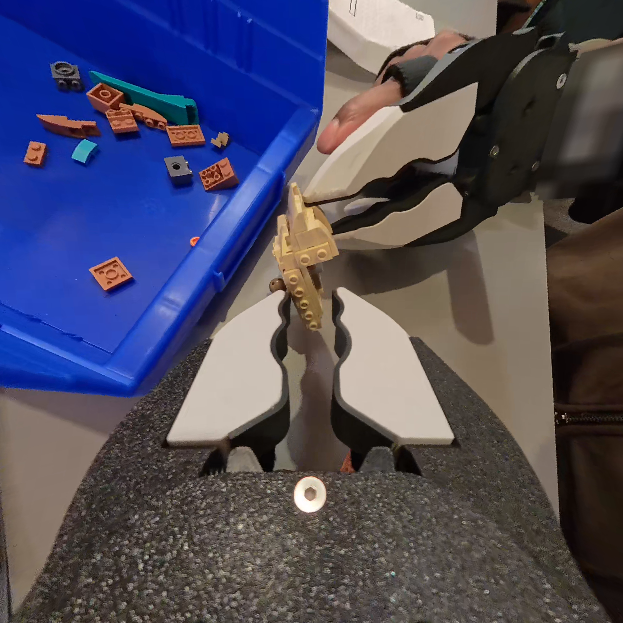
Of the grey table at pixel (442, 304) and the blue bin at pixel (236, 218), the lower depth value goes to the blue bin.
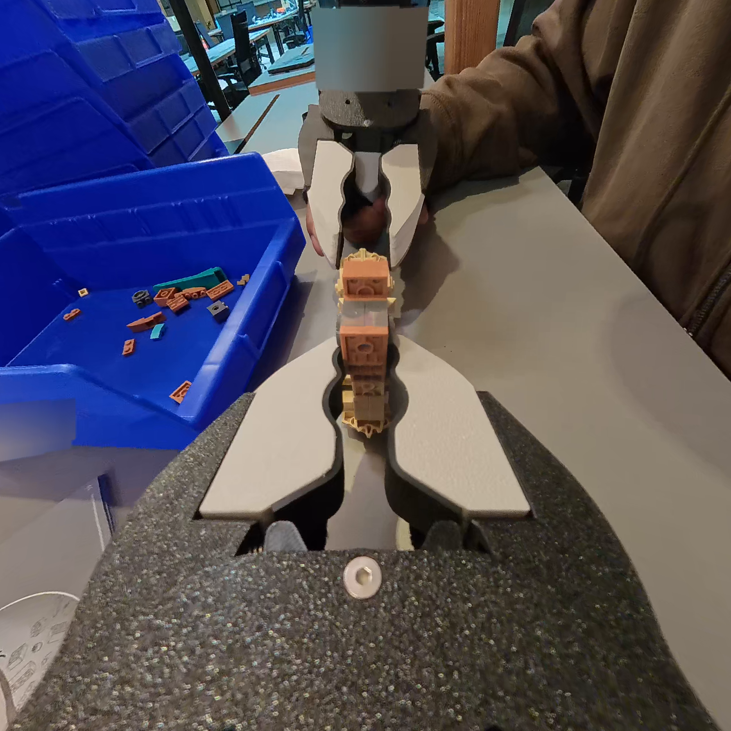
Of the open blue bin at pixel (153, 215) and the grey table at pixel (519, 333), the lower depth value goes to the grey table.
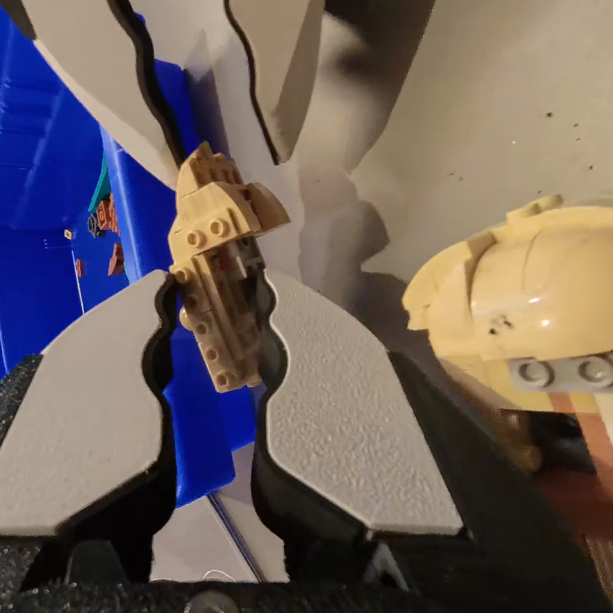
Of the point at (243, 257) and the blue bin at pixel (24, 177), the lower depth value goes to the point at (243, 257).
